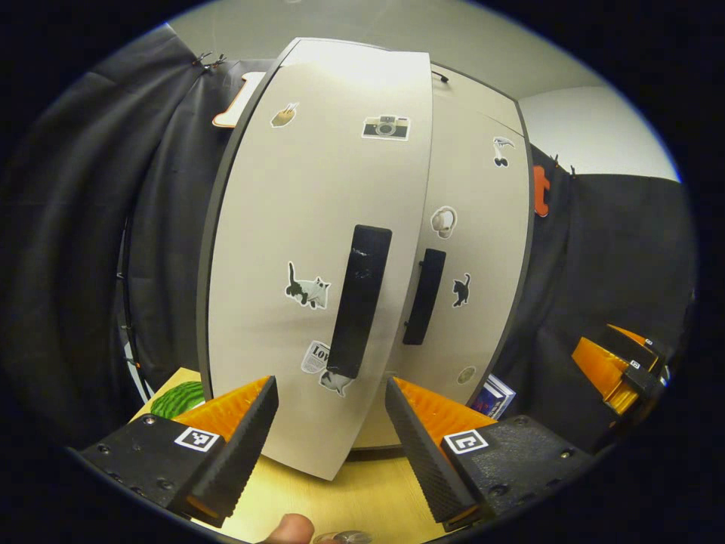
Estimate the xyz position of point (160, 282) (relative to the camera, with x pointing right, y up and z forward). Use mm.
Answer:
(-551, -32, 493)

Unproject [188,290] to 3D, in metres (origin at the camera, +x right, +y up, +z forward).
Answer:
(-0.472, -0.057, 0.534)

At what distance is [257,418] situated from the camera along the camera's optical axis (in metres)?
0.09

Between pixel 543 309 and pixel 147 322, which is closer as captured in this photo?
pixel 147 322

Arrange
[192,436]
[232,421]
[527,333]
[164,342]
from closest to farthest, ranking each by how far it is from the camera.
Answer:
[192,436] → [232,421] → [164,342] → [527,333]

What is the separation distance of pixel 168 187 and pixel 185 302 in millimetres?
372

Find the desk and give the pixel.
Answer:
(375, 492)

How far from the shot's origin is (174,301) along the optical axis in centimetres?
52.0

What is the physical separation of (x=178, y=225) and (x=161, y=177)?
17.7 centimetres

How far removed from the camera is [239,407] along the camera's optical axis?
89mm

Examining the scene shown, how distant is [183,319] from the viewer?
1.758ft

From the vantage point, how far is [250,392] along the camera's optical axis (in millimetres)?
107

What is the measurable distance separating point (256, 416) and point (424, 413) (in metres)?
0.08

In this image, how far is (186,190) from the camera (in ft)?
1.59

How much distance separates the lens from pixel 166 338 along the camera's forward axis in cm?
51.7

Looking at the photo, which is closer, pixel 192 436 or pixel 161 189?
pixel 192 436

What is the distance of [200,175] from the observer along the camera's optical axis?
49.5 centimetres

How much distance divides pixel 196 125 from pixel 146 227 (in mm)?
376
